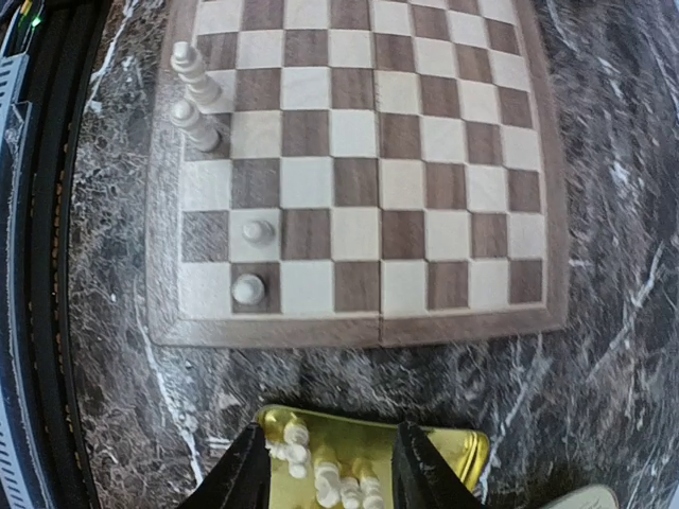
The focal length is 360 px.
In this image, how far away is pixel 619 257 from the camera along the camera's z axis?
10.06 inches

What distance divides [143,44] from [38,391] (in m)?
0.291

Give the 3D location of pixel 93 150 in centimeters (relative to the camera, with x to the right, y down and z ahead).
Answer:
(-17.4, -7.8, 22.2)

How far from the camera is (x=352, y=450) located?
23.4 centimetres

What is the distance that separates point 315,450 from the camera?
23.2 cm

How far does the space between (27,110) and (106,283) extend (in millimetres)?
169

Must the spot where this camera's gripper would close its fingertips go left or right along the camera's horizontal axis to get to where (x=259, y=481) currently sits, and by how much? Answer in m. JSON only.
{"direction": "left", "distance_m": 0.019}

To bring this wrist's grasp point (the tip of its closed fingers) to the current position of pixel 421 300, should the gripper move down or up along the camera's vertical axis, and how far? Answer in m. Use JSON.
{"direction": "up", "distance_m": 0.025}

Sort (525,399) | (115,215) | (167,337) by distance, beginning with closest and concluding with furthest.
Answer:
(167,337) → (115,215) → (525,399)

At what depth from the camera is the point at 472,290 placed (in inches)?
8.54

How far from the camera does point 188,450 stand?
0.747 ft

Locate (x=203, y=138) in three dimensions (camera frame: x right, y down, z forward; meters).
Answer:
(-0.071, -0.066, 0.190)

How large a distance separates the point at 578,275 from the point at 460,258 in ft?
0.424

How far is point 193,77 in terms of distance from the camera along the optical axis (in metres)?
0.173

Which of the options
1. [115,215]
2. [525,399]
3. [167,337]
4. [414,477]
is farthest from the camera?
[525,399]

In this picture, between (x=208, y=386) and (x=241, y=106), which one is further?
(x=208, y=386)

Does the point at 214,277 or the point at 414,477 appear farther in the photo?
the point at 214,277

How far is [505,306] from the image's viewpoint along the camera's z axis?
0.219m

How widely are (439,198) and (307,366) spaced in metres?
0.138

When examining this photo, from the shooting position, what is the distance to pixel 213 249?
20.5 centimetres

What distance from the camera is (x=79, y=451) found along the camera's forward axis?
21.9cm

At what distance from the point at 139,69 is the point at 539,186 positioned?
11.97 inches

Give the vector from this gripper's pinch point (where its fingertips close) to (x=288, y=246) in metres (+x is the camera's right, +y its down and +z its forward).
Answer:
(-0.024, -0.057, 0.115)

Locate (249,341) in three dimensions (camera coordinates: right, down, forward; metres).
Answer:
(-0.047, 0.051, 0.207)

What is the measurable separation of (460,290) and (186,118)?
7.26 inches

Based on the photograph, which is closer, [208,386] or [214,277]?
[214,277]

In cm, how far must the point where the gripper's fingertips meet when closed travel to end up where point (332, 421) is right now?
15.2
